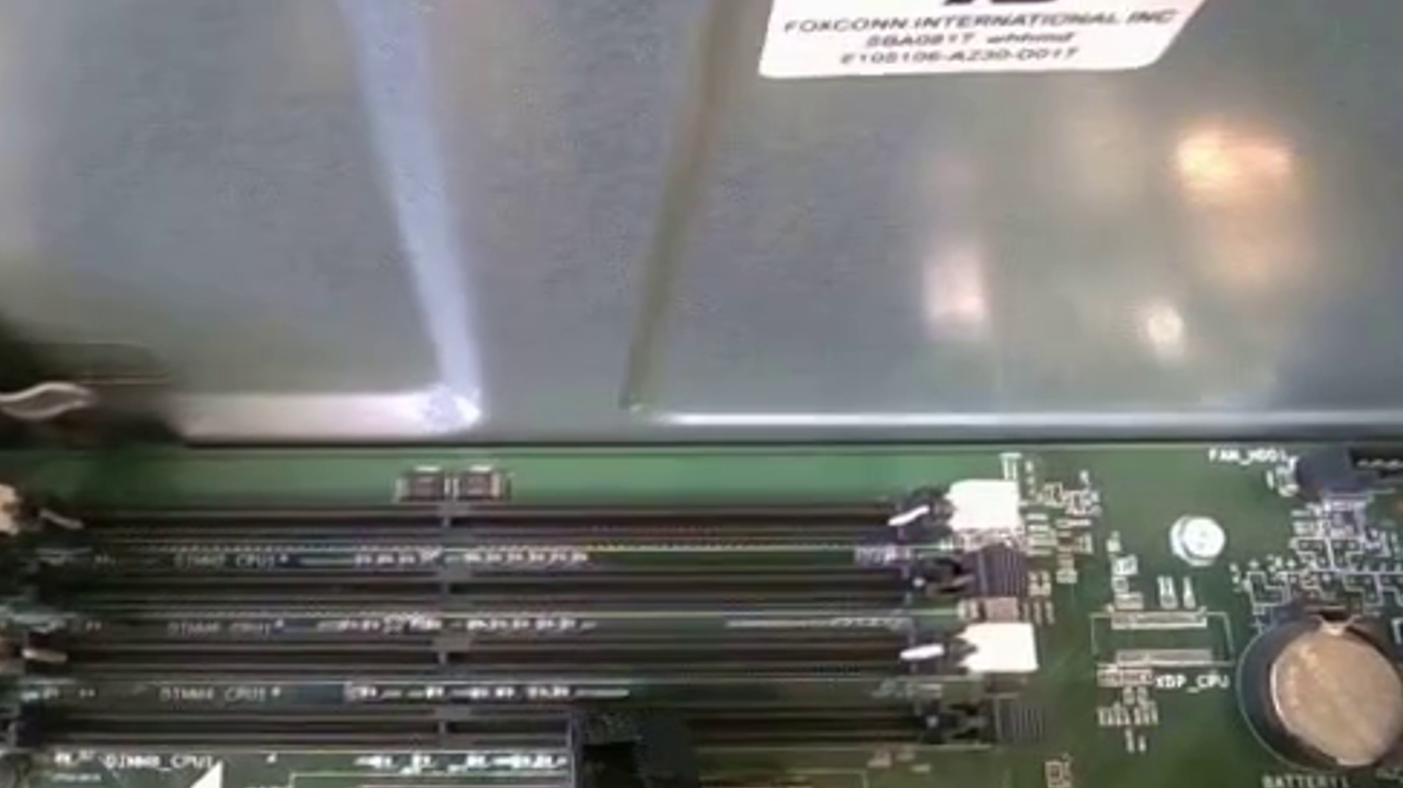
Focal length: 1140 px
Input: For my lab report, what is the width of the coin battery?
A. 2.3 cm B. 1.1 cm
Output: A
